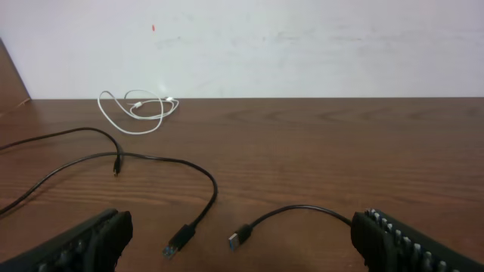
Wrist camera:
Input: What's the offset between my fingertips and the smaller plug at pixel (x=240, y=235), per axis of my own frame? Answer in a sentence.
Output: Getting the fingertips onto the smaller plug at pixel (x=240, y=235) requires moving 0.3 cm to the left, 14.5 cm down and 12.5 cm forward.
